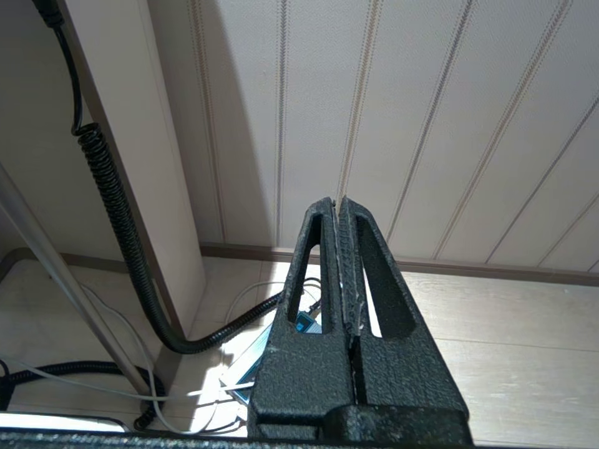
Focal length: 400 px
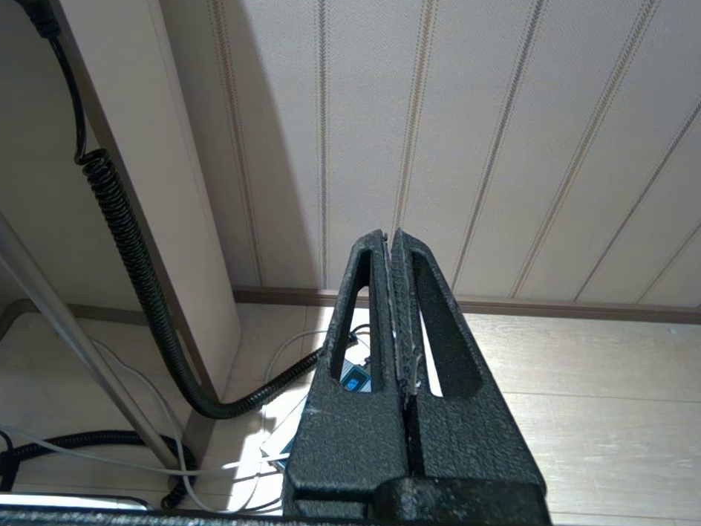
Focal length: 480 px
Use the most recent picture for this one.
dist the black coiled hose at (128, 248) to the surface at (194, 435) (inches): 19
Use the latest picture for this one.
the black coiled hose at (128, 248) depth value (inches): 18
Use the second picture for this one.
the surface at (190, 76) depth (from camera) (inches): 25
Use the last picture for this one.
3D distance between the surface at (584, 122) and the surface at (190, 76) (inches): 20
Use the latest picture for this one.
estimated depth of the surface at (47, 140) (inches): 25
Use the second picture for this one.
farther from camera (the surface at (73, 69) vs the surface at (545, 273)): surface at (545, 273)
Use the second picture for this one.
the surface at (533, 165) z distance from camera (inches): 26
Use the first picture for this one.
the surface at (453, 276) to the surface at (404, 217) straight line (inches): 9
